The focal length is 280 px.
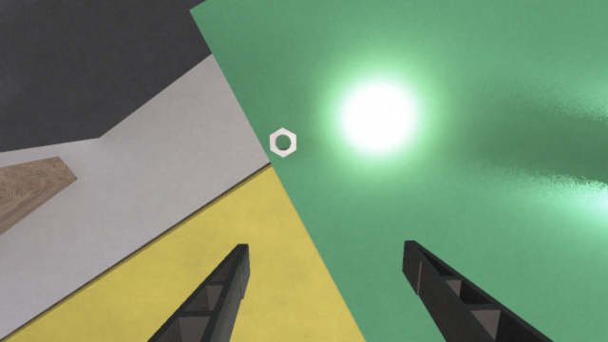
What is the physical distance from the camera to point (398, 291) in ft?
0.811

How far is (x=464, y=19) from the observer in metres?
0.198

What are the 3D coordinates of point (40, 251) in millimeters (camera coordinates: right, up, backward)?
(-1058, -322, -1132)

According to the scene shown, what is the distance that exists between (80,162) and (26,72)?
65.7 centimetres

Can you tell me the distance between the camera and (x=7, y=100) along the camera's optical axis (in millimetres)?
538

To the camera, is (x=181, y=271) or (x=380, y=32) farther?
(x=181, y=271)

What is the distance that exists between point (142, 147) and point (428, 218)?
1.067 m

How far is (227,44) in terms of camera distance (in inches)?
8.05

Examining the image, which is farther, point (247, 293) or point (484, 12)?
point (247, 293)

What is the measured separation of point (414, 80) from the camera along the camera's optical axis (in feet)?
0.682

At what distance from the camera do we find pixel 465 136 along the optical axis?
0.216 metres

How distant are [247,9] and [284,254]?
0.628 ft

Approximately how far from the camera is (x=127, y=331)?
262 mm

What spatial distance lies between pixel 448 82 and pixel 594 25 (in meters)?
0.104

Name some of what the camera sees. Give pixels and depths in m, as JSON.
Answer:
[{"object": "nut", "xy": [277, 147], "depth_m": 0.214}]

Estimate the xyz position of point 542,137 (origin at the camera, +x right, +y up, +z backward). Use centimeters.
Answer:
(18.3, 2.6, -21.6)

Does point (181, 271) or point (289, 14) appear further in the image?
point (181, 271)

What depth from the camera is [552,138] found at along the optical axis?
216mm
